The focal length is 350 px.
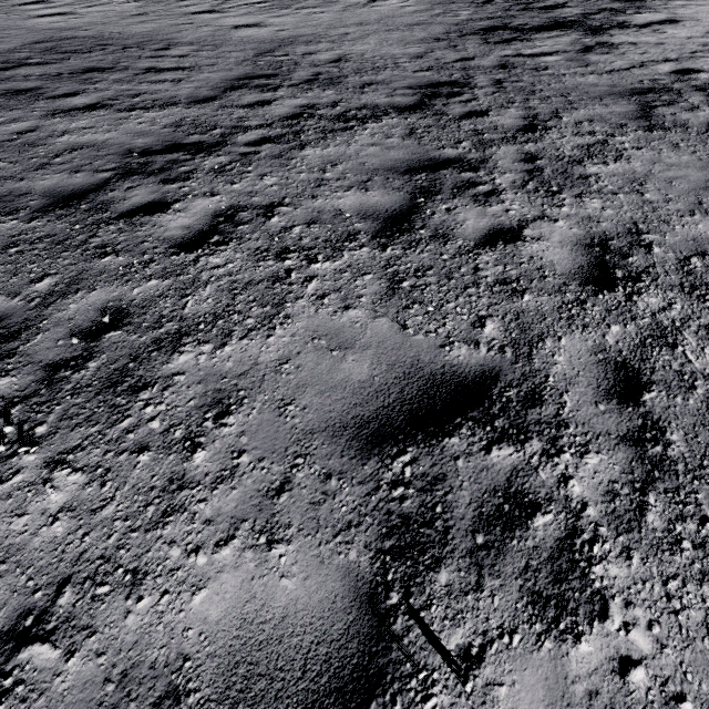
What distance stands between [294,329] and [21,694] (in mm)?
2393

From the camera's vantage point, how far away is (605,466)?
2184 mm

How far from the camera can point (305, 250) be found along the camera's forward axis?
3.69 m

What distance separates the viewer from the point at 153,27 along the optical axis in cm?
1153

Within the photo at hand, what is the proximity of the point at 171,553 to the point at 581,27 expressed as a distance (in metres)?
17.1

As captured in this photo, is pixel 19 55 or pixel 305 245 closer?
pixel 305 245

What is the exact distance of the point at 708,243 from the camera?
149 inches

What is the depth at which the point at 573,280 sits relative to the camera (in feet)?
11.0

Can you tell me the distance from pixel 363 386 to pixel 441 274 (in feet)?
5.03

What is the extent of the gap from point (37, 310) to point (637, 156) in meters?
7.77

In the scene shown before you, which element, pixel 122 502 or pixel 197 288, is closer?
pixel 122 502

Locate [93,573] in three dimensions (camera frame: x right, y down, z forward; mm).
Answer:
(-1355, 1137, 1842)

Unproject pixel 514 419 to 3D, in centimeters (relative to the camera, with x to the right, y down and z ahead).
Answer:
(108, 44, 239)

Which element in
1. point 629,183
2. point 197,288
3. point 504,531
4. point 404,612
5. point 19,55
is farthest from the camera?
point 19,55

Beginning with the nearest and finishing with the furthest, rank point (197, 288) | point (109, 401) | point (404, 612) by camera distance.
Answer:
point (404, 612) < point (109, 401) < point (197, 288)

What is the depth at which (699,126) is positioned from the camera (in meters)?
6.10

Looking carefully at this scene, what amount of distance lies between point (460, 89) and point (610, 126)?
3.11 metres

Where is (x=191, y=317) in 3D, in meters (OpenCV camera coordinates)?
(-1.40, -0.32, 3.04)

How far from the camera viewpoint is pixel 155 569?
6.07 ft

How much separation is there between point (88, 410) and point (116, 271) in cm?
163

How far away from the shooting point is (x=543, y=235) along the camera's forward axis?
3.88m

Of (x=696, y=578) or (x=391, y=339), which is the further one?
(x=391, y=339)

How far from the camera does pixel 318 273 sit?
344 centimetres
